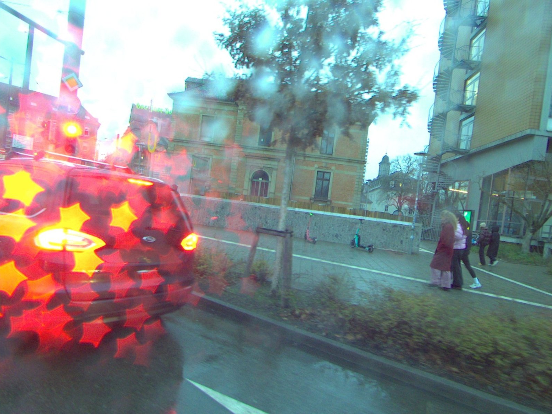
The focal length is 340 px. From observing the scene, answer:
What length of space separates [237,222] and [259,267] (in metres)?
10.2

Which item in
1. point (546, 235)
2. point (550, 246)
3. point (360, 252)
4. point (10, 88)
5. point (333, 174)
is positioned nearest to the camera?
point (10, 88)

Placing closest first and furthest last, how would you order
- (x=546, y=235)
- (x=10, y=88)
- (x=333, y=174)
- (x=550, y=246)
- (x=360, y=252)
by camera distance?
(x=10, y=88), (x=360, y=252), (x=550, y=246), (x=546, y=235), (x=333, y=174)

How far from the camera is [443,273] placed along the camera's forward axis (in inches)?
300

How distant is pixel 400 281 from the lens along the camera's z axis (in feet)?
26.6

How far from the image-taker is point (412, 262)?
11844 millimetres

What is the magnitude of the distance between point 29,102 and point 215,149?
25239 millimetres

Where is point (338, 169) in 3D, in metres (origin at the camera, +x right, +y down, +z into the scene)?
(6.19, -3.52, 33.70)

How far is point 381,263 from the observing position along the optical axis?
35.5ft

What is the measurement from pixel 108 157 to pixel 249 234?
6.39m

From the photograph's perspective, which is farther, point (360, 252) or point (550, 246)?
point (550, 246)

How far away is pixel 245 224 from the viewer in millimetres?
16572

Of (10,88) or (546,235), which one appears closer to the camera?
(10,88)

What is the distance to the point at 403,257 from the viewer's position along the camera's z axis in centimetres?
1298

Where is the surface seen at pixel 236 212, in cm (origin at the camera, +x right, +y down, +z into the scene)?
(-192, 28, 1667)

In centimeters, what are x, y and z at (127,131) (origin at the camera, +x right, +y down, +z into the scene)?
(-469, -230, 1098)

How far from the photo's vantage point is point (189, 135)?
35.1 m

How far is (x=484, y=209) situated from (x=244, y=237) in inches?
842

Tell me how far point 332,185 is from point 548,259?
19.3 m

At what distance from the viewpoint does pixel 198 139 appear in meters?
35.0

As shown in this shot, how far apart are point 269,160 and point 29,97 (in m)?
24.6

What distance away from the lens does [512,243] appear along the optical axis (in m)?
21.9

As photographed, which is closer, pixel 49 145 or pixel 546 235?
pixel 49 145
